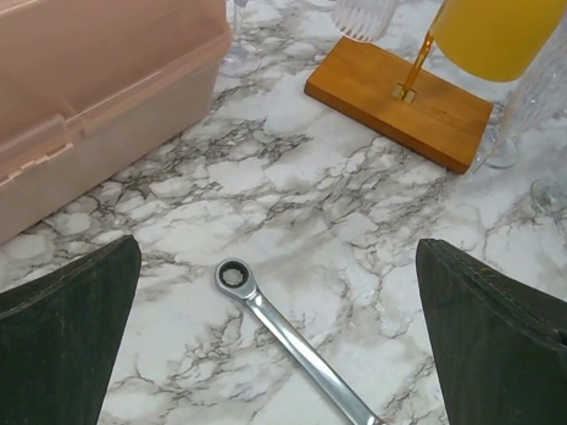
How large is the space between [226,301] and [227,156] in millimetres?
158

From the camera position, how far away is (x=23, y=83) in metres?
0.305

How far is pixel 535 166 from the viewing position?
22.90 inches

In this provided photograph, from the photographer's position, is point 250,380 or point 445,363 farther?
point 250,380

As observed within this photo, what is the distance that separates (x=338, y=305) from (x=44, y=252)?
0.262 m

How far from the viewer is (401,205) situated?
0.512 meters

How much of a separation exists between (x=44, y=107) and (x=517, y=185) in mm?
502

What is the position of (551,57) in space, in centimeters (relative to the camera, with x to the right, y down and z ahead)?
(22.6, -13.0, 38.6)

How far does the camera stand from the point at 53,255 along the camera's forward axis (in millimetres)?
417

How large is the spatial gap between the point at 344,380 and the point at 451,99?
1.206 ft

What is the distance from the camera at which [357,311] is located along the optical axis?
0.442 meters

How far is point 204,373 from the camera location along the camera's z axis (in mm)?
391

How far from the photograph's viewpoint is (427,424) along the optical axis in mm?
402

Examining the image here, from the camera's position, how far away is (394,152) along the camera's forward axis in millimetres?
548

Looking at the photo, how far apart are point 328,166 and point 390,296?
0.511 ft

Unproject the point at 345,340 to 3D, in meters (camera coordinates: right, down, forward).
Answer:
(0.055, 0.113, 0.426)

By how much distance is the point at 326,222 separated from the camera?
48.3 centimetres

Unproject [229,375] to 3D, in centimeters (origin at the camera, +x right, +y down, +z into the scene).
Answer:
(-4.3, 13.2, 39.3)

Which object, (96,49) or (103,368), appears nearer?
(103,368)

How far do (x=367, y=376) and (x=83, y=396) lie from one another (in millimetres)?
336

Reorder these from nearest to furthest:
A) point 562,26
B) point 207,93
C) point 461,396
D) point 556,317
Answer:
point 556,317, point 461,396, point 562,26, point 207,93

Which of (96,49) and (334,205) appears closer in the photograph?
(96,49)

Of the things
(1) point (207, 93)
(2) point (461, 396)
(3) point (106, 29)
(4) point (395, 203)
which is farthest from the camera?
(4) point (395, 203)
